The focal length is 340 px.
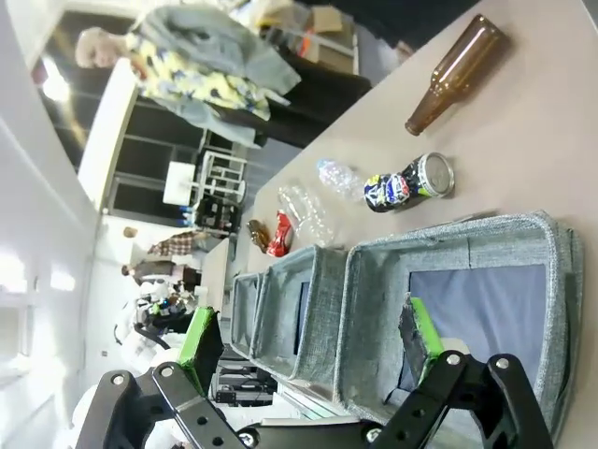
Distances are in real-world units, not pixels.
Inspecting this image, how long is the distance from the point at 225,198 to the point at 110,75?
126.00 inches

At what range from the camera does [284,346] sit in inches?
29.09

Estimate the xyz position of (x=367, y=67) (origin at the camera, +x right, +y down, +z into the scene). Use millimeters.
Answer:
(549, -1313, 2482)

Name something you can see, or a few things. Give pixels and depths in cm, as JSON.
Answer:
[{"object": "basket", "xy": [374, 310], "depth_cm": 45.5}, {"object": "Pepsi can", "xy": [408, 183], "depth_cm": 41.3}]

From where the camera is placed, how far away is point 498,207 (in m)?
0.327

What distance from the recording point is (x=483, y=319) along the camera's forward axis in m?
0.315

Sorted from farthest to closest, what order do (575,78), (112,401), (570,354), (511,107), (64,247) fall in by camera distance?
(64,247) > (511,107) > (575,78) > (570,354) > (112,401)

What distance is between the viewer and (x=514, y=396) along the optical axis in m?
0.078

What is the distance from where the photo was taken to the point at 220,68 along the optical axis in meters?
1.085

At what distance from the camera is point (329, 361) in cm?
47.8

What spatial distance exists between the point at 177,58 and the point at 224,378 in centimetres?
206.7

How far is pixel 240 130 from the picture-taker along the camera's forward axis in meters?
1.315

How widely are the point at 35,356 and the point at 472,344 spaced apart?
3.782 metres

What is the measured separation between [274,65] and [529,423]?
1222 mm

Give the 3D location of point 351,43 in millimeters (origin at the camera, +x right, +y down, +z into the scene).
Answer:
(471, -1685, 2711)

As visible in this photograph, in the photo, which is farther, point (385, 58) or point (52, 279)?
point (52, 279)

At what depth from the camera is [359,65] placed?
2616 millimetres

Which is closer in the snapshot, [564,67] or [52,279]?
[564,67]
